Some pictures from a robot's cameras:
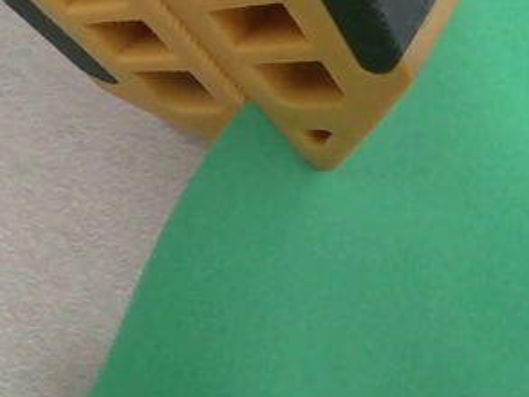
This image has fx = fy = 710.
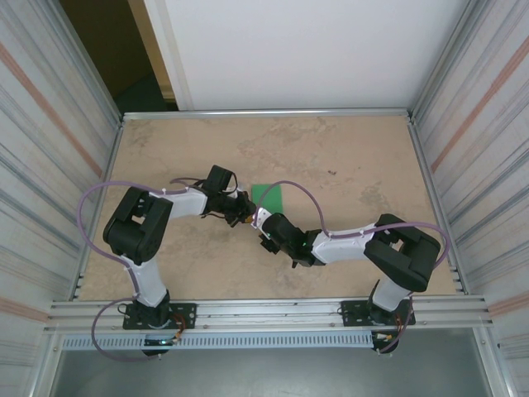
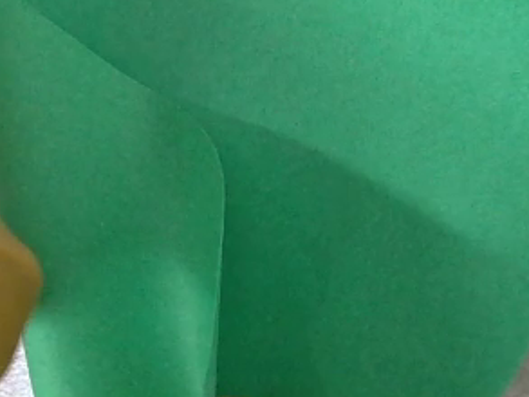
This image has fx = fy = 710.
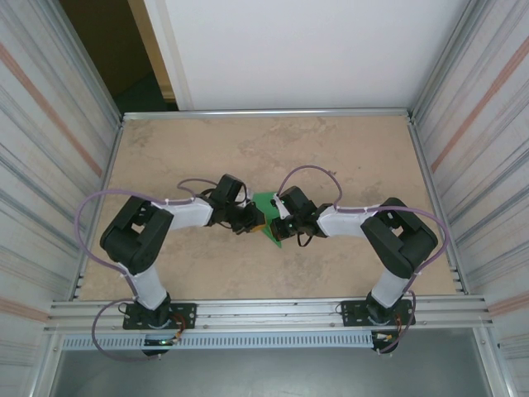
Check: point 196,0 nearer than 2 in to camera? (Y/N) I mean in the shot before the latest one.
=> N
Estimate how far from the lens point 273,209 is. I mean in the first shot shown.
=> Around 5.0 in.
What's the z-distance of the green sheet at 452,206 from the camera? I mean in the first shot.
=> The camera is 5.8 in from the green sheet at 452,206.
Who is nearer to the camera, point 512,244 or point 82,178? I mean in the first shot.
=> Point 82,178 is nearer.
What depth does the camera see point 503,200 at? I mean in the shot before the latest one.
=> Close to 3.3 in.
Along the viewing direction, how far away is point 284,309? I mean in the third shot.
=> Point 284,309 sits about 3.6 in away.
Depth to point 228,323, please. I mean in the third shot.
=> Somewhere near 3.7 in.
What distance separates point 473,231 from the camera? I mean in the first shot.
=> 5.8 in from the camera.
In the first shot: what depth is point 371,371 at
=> The camera is 5.2 in from point 371,371.
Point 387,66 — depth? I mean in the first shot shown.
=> Its depth is about 3.1 in.
